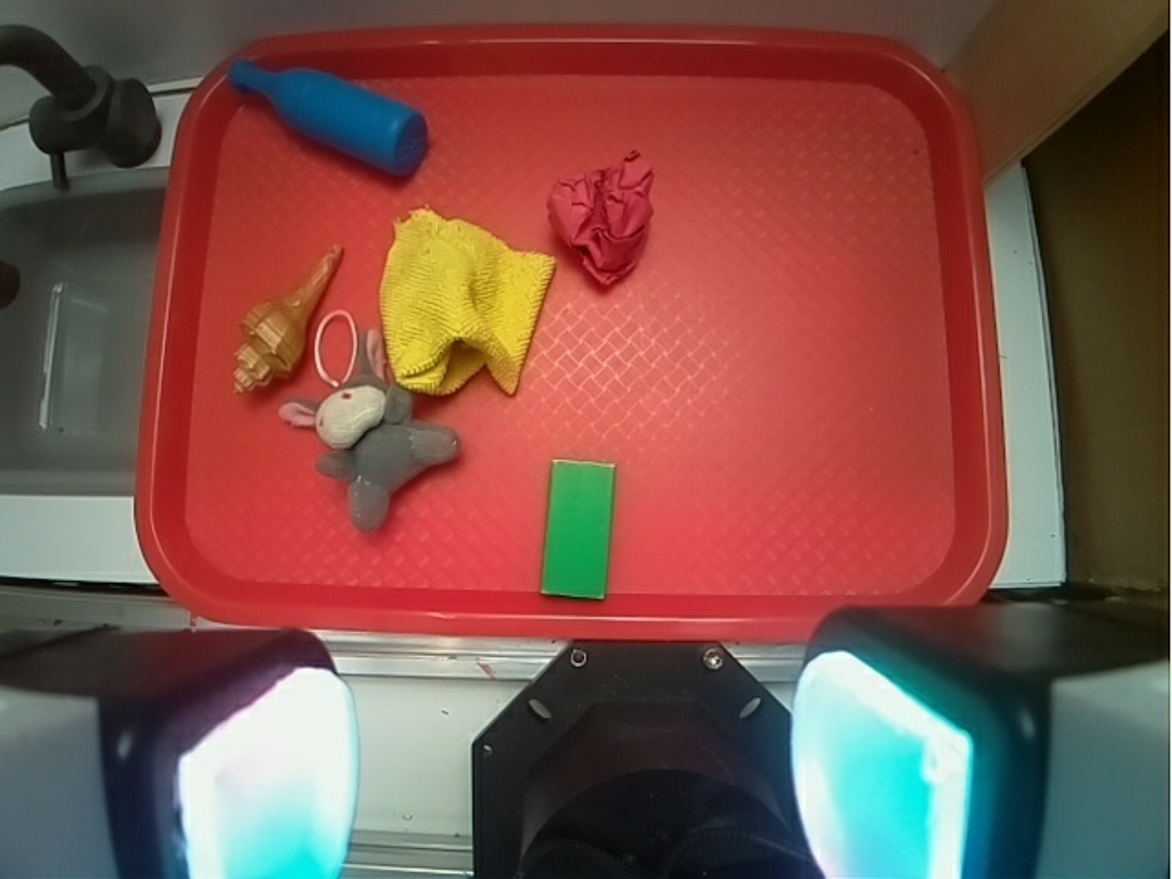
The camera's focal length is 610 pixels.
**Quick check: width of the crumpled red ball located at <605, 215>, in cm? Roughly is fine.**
My estimate is 4cm.

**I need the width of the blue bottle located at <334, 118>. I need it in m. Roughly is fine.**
I'd say 0.03m.

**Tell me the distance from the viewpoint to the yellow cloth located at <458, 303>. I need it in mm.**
I'd say 256mm.

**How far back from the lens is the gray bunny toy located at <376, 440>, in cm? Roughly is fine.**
27cm, roughly.

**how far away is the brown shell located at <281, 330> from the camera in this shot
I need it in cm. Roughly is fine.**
It's roughly 28cm from the lens.

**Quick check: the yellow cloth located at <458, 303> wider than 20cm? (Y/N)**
N

